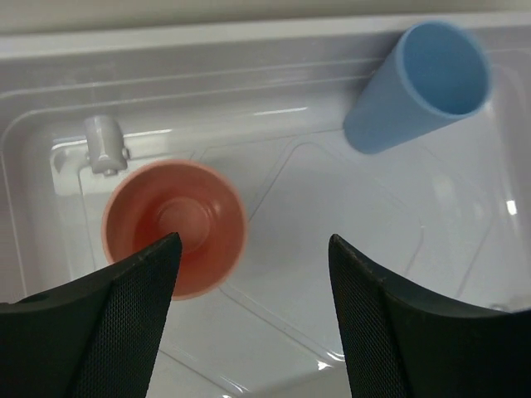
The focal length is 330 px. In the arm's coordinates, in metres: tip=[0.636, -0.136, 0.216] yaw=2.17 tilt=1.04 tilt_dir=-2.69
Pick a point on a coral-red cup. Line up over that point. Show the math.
Coral-red cup: pixel (181, 196)
Where the gripper would land: (229, 241)
Offset right in the image: about -0.036 m
Offset up in the image: about 0.044 m
Image right, in the arm's axes = (cos(yaw), sin(yaw)) = (cos(2.17), sin(2.17)) = (-0.564, 0.826)
Image up, in the arm's axes = (-sin(yaw), cos(yaw)) = (-0.826, -0.564)
Move = offset right * image right + offset up * image up = -0.036 * (-0.564, 0.826) + 0.044 * (-0.826, -0.564) = (-0.016, -0.055) m
New position = tip + move = (0.636, -0.136) + (-0.016, -0.055) = (0.620, -0.191) m
Distance to move = sqrt((-0.016)^2 + (-0.055)^2) = 0.057 m
Lined up before moving (within 0.02 m)? 0.057 >= 0.02, so no
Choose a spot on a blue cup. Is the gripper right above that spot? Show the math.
Blue cup: pixel (432, 83)
Where the gripper would land: (229, 241)
Offset right in the image: about 0.189 m
Offset up in the image: about 0.151 m
Image right, in the arm's axes = (cos(yaw), sin(yaw)) = (cos(2.17), sin(2.17)) = (-0.564, 0.826)
Image up, in the arm's axes = (-sin(yaw), cos(yaw)) = (-0.826, -0.564)
Move = offset right * image right + offset up * image up = 0.189 * (-0.564, 0.826) + 0.151 * (-0.826, -0.564) = (-0.231, 0.071) m
New position = tip + move = (0.636, -0.136) + (-0.231, 0.071) = (0.405, -0.065) m
Distance to move = sqrt((-0.231)^2 + 0.071^2) = 0.242 m
Lined up (within 0.02 m)? 0.242 >= 0.02, so no
